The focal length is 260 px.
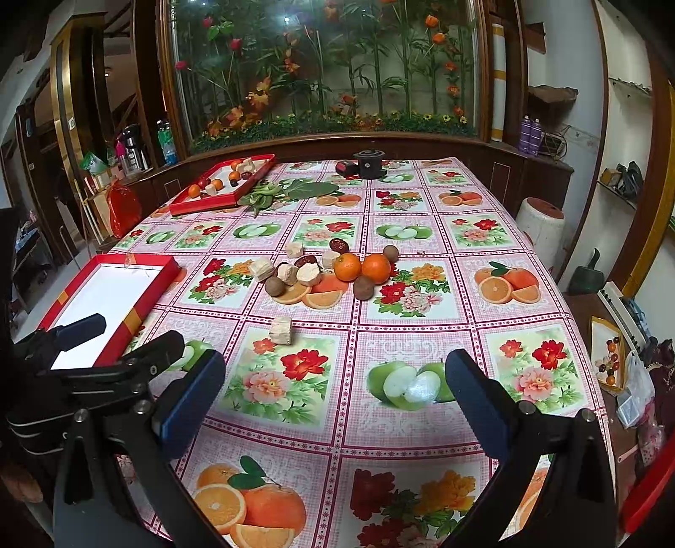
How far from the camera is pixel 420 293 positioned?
24.4 centimetres

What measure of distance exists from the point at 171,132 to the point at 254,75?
0.531m

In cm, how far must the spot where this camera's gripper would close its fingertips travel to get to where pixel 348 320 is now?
9.9

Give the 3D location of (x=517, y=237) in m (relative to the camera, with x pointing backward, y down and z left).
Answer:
(-0.281, -0.054, -0.243)

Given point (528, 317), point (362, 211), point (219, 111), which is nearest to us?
point (528, 317)

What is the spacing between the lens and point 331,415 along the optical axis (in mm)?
161

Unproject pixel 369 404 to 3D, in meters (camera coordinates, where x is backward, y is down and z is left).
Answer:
(-0.165, 0.089, -0.024)

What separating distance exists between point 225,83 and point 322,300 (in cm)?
130.1

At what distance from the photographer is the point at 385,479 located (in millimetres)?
122

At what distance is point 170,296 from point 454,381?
0.303 m

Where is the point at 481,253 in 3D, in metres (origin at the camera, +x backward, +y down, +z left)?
(-0.273, -0.030, -0.175)

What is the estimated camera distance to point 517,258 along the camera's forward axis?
0.251m

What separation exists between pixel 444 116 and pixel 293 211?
41.06 inches

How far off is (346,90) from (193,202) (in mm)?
947

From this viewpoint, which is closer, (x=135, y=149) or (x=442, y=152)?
(x=442, y=152)

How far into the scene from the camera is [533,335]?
0.174 metres

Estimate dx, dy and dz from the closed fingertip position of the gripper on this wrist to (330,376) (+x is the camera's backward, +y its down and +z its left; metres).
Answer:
(-0.057, 0.038, 0.004)

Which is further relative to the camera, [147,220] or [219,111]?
[219,111]

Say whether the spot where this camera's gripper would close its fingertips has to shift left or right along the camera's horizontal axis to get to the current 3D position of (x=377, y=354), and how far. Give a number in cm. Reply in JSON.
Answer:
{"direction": "right", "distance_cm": 3.3}

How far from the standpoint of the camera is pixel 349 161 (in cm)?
54.7

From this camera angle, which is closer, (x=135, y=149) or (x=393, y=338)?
(x=393, y=338)

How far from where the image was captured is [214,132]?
1.087 meters

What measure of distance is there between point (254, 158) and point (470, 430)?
0.704 meters

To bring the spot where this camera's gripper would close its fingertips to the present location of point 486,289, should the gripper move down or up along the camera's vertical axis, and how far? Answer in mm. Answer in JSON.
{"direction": "up", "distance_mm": 25}

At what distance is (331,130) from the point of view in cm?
107.2

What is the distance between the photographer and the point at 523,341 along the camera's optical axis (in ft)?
0.573

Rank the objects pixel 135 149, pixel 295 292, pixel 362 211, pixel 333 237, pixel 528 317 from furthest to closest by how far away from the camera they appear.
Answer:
pixel 135 149 > pixel 362 211 > pixel 333 237 > pixel 295 292 > pixel 528 317
